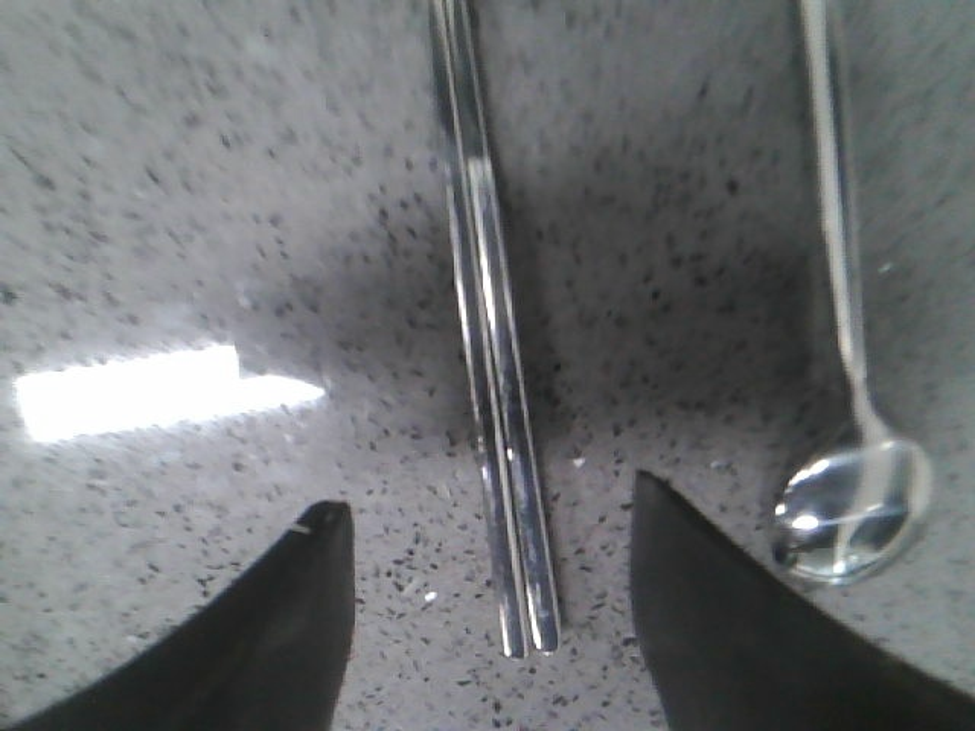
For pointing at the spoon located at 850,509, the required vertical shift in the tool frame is down.
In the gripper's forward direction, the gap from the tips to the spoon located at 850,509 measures 2.2 in.
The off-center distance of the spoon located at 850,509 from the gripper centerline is 3.3 in to the right.
